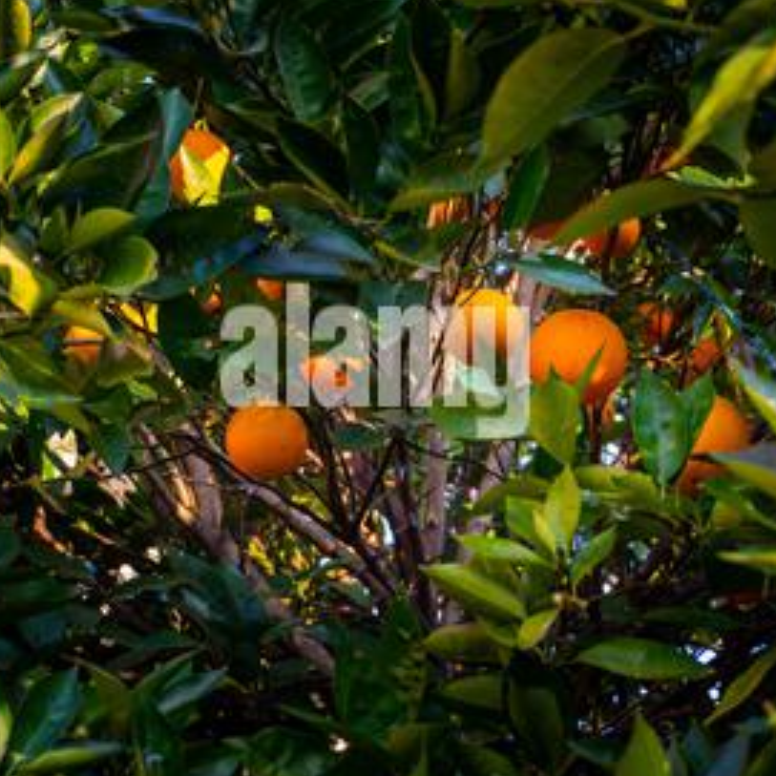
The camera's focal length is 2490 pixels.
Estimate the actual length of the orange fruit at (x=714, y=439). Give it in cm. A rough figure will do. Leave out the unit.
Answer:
7
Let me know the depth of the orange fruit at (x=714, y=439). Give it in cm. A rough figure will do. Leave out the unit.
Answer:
174
